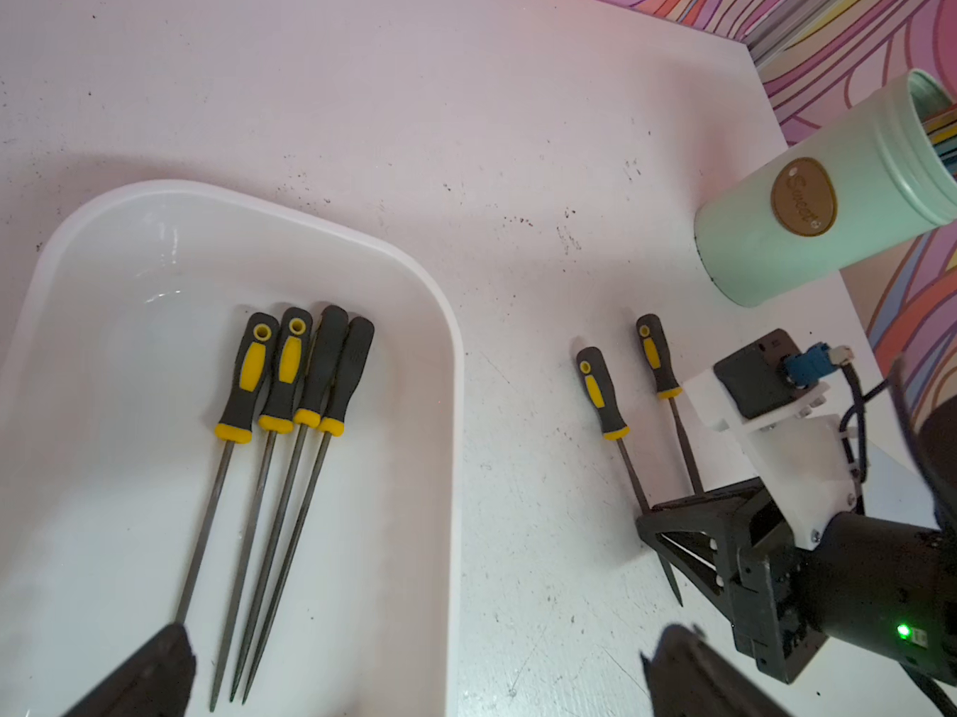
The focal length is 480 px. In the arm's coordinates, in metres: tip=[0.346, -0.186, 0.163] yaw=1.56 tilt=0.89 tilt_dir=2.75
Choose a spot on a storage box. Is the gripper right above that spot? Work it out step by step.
Storage box: at (443, 406)
Spot straight below the gripper: (286, 601)
Offset right in the image ≈ 0.058 m
Offset up in the image ≈ 0.083 m
Image right, in the arm's axes = (cos(yaw), sin(yaw)) = (cos(1.56), sin(1.56)) = (0.011, 1.000)
Image up, in the arm's axes = (-sin(yaw), cos(yaw)) = (-1.000, 0.011)
Move = offset right × image right + offset up × image up = 0.058 × (0.011, 1.000) + 0.083 × (-1.000, 0.011) = (-0.082, 0.059) m
Goal = tip + move = (0.346, -0.186) + (-0.082, 0.059) = (0.264, -0.127) m
Distance to move = √((-0.082)² + 0.059²) = 0.101 m
Lined up (within 0.02 m)? 0.101 ≥ 0.02, so no
